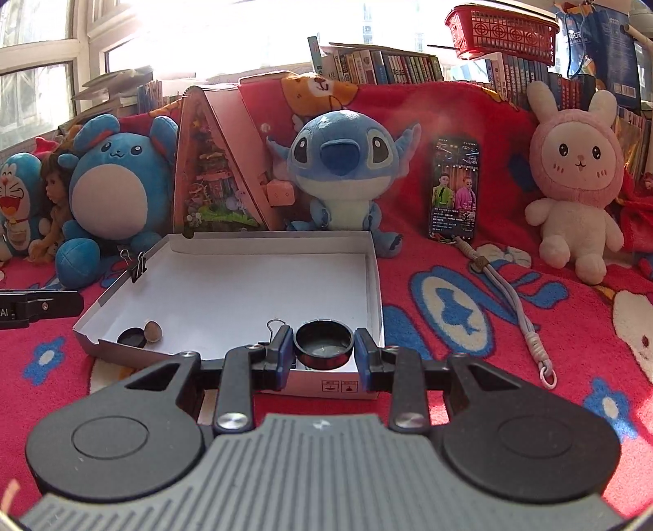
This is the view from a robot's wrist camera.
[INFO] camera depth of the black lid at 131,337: 26.6 cm
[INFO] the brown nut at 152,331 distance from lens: 26.4 cm
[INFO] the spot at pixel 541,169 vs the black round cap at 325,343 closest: The black round cap at 325,343
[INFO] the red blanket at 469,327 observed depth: 27.4 cm
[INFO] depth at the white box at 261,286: 35.3 cm
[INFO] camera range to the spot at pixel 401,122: 42.9 cm
